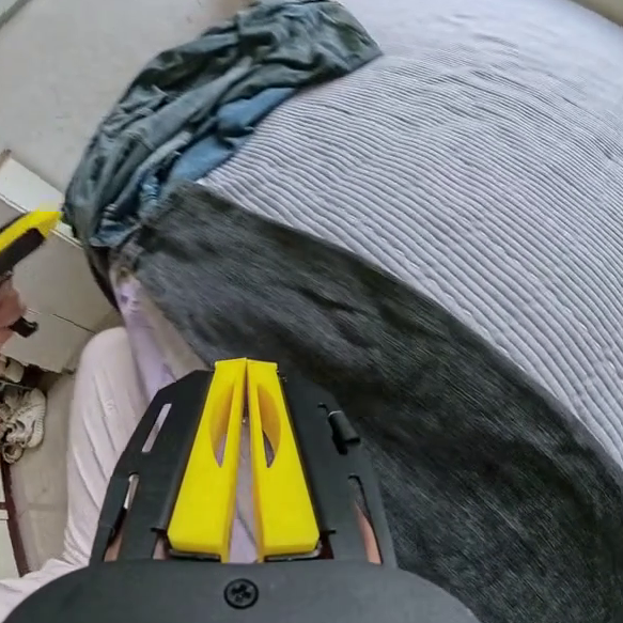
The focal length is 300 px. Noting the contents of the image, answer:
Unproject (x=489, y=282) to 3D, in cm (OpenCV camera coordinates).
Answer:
(14.5, -2.7, 22.7)

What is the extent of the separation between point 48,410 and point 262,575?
1.77 metres

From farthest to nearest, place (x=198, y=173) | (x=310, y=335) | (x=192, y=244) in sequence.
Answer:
(x=198, y=173), (x=192, y=244), (x=310, y=335)

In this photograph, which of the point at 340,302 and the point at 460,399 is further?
the point at 340,302

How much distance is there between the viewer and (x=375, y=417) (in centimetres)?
19.0

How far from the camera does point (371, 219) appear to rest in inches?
11.16

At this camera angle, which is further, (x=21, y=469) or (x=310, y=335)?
(x=21, y=469)

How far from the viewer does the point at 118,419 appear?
31.3 centimetres

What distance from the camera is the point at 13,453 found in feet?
3.36

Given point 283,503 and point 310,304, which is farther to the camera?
point 310,304

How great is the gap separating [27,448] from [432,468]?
1991 mm

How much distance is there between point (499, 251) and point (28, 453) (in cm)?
206.4

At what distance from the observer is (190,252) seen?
320mm

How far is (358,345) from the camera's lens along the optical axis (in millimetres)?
215

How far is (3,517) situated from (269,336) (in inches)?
80.85

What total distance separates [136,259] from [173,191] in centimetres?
11.1

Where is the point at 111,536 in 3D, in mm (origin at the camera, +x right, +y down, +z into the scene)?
(-42, 49, 43)

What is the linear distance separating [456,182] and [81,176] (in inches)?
24.05

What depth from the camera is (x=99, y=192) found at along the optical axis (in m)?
0.38

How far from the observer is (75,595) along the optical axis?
0.03 metres

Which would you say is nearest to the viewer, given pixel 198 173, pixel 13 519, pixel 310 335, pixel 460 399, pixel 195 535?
pixel 195 535

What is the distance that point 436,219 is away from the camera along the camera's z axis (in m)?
0.27

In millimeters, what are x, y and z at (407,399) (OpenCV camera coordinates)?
(65, 55, 189)
